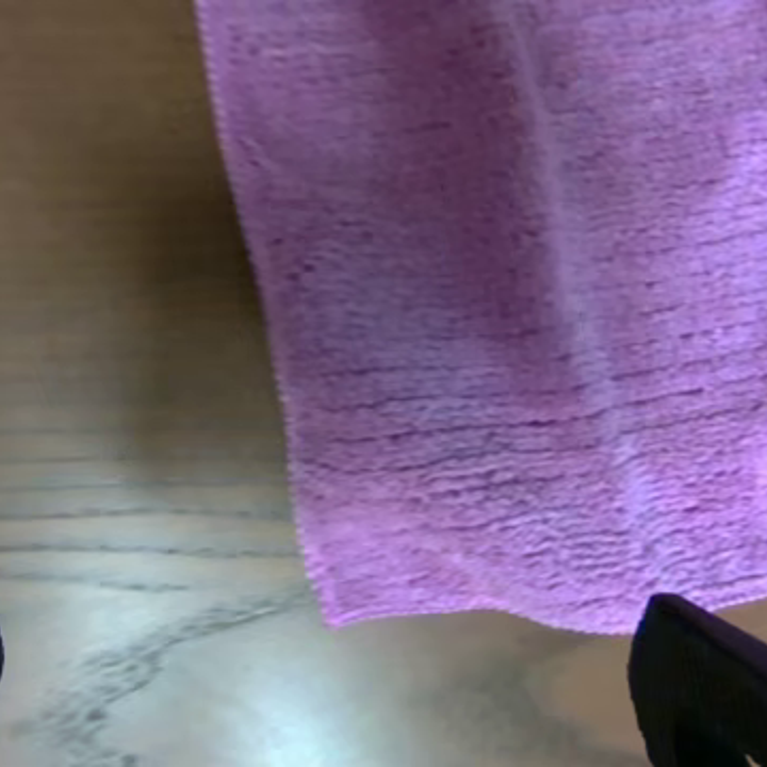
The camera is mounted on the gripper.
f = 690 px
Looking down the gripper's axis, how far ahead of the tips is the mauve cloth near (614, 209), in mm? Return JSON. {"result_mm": 108}
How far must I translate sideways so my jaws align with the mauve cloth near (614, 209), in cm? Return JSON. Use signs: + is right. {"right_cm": 7.9}
